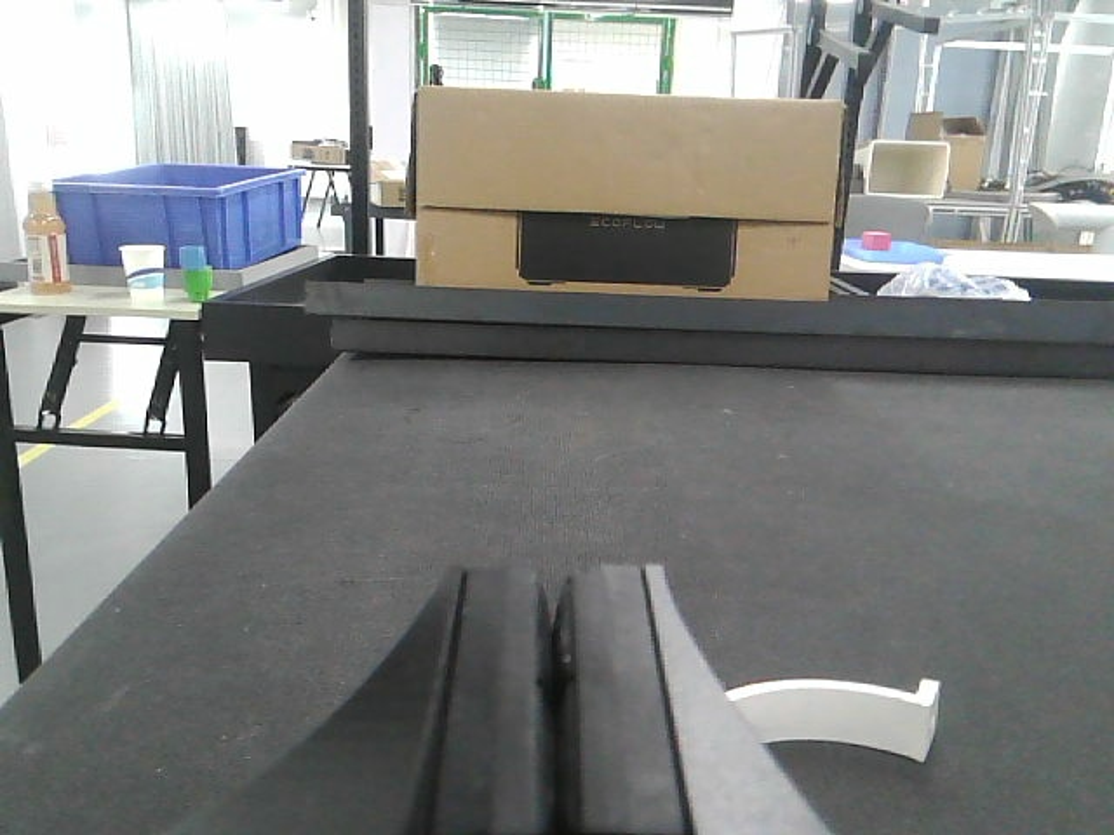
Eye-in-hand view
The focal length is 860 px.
Question: teleop here, will the cardboard box seen at (554, 192) fit between the pads at 0.5 m open?
Answer: yes

Question: Give an estimate of the overall length of the cardboard box seen at (554, 192). Give it in meters. No need to be exact. Digits only.
Answer: 0.45

Question: Find the distance between the blue bin and the camera. Give it in meters. No need to be exact. Digits only.
Answer: 1.51

Question: Which object lies further away from the lens, the cardboard box seen at (554, 192) or the bottle seen at (47, 268)?
Answer: bottle

